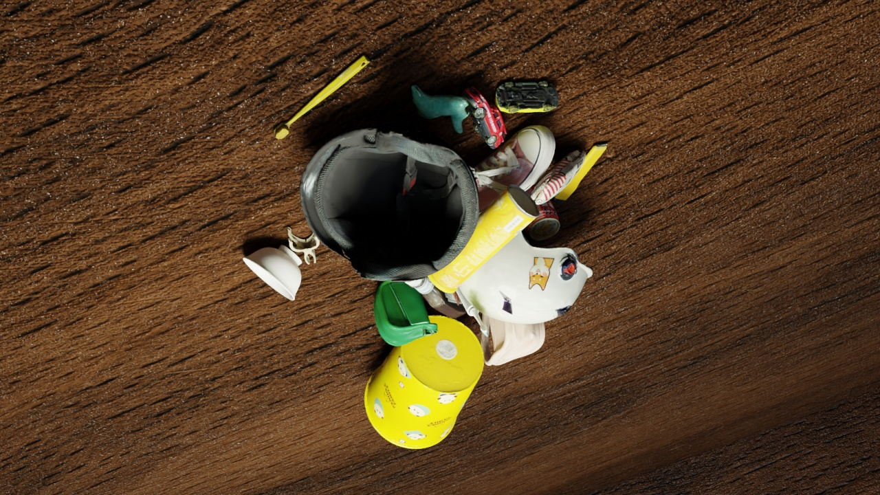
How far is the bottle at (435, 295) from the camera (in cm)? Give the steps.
Opposite edges: (414, 279), (458, 317)
True span parallel to the image plane ≈ 12.0 cm
Span in pixels = √((458 - 414)² + (317 - 279)²) = 58 px
Focal length ≈ 630 px
Distance = focal length · true span / span in pixels = 630 · 12.0 / 58 = 130.3 cm
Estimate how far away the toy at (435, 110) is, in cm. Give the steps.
Opposite edges: (411, 93), (469, 115)
True span parallel to the image plane ≈ 9.6 cm
Span in pixels = √((469 - 411)² + (115 - 93)²) = 62 px
Distance = focal length · true span / span in pixels = 630 · 9.6 / 62 = 97.5 cm
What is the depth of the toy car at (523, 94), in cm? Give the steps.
Opposite edges: (495, 98), (558, 96)
True span parallel to the image plane ≈ 10.1 cm
Span in pixels = √((558 - 495)² + (98 - 96)²) = 63 px
Distance = focal length · true span / span in pixels = 630 · 10.1 / 63 = 101.0 cm
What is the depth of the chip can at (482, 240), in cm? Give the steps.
Opposite edges: (435, 286), (529, 196)
True span parallel to the image plane ≈ 21.8 cm
Span in pixels = √((529 - 435)² + (286 - 196)²) = 130 px
Distance = focal length · true span / span in pixels = 630 · 21.8 / 130 = 105.6 cm
